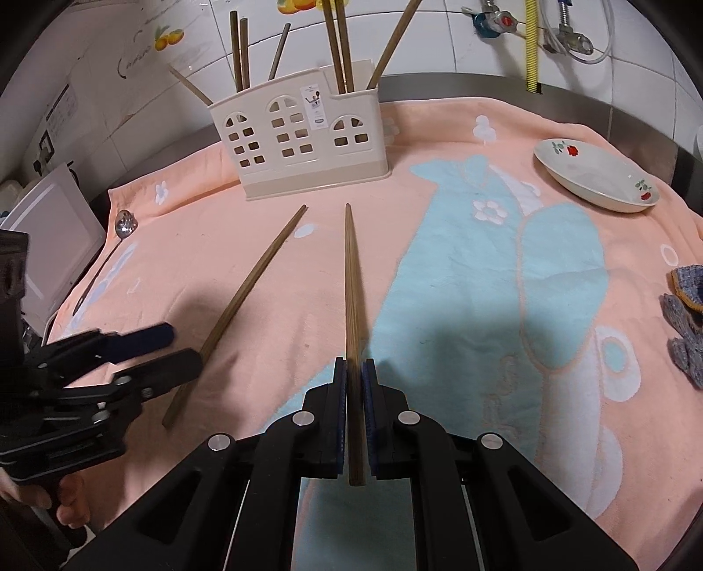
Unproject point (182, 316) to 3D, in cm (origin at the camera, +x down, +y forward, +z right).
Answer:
(1.5, 20.0, -14.5)

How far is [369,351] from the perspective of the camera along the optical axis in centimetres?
14.8

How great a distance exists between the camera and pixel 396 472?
0.212 ft

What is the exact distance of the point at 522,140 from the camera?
28.3 centimetres

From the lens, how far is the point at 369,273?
0.189 meters

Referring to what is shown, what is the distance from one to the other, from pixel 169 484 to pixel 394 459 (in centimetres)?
6.2

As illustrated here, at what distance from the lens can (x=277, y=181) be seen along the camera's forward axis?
0.981 ft

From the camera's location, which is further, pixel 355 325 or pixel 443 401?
pixel 355 325

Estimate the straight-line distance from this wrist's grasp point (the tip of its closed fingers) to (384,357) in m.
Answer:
0.023

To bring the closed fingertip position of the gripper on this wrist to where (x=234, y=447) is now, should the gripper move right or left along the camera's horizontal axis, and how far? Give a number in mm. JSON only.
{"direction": "left", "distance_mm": 35}

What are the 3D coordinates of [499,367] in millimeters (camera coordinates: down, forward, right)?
(36, 124, 78)

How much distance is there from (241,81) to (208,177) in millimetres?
205

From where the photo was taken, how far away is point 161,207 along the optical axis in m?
0.403

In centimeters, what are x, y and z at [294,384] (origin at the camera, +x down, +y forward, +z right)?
(4.7, 14.3, -3.1)

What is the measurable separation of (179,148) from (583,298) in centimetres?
57.0

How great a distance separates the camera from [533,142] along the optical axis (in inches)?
10.82

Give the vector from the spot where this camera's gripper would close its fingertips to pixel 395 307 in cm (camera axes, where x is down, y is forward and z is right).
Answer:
(-3.1, 3.5, 2.6)

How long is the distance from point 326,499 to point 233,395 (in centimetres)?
8.2

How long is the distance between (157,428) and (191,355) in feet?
0.243

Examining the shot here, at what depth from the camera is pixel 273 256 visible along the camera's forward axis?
0.743ft

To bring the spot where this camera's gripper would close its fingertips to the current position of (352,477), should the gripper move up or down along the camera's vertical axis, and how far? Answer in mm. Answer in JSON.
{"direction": "down", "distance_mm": 41}

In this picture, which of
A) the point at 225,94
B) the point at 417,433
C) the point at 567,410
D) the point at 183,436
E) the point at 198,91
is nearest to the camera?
the point at 417,433

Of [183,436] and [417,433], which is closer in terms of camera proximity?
[417,433]

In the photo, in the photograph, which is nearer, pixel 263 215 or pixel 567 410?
pixel 567 410

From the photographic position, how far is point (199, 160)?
35.7cm

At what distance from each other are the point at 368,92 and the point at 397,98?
0.388 ft

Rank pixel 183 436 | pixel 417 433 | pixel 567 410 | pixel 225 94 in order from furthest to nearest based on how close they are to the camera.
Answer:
1. pixel 225 94
2. pixel 183 436
3. pixel 567 410
4. pixel 417 433
